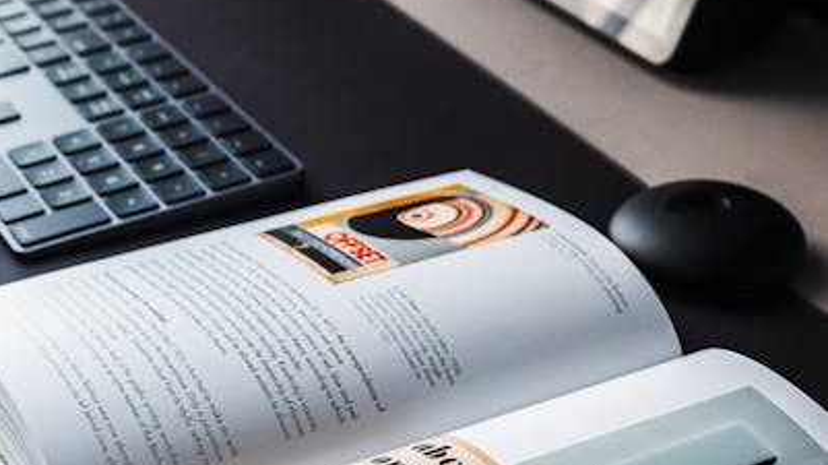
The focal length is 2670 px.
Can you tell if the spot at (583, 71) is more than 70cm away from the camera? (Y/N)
Y.
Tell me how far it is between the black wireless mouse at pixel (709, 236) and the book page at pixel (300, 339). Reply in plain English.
17.9cm
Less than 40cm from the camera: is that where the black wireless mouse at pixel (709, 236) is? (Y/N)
N.
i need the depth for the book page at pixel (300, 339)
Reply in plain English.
It's roughly 95.3cm from the lens.
